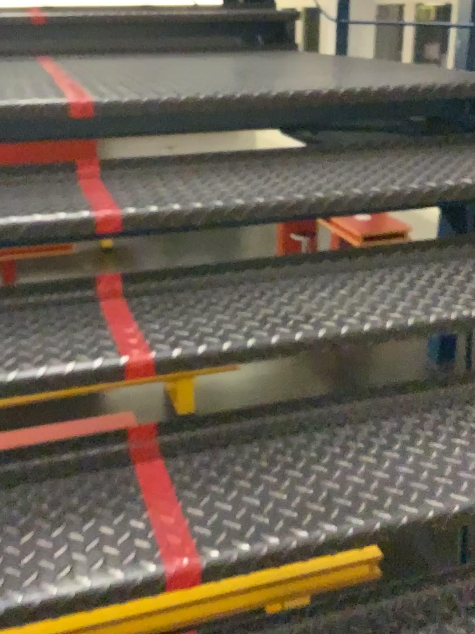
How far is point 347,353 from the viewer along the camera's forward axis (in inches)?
52.6

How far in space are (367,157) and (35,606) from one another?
1.21 metres

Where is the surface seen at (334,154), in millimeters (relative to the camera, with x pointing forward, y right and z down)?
(1716, 235, -394)

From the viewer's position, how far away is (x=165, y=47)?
293 cm

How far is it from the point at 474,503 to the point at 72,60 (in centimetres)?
198

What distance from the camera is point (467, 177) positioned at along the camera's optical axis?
1606 millimetres

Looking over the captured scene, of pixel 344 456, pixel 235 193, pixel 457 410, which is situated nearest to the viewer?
pixel 344 456

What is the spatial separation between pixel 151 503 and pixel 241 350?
0.30 metres

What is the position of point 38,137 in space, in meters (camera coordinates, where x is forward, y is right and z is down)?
(1.59, -0.45, -0.40)

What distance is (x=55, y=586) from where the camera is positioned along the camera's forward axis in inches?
37.9

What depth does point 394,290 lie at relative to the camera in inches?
56.5

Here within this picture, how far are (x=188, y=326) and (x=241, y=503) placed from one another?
0.34m

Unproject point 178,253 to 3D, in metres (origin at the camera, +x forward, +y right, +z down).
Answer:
(1.55, -0.13, -0.14)

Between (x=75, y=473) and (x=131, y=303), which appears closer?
(x=75, y=473)

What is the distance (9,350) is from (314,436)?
55cm

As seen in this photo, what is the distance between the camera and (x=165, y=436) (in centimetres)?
127

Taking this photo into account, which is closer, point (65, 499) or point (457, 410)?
point (65, 499)

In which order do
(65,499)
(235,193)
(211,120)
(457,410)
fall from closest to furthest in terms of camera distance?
1. (65,499)
2. (457,410)
3. (235,193)
4. (211,120)

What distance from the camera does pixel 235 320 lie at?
4.32 ft

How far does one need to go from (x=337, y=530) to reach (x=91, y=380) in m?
0.44

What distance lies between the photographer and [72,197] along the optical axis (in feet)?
4.86

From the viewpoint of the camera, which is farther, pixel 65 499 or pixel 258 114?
pixel 258 114

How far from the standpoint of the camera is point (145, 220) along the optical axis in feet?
4.57
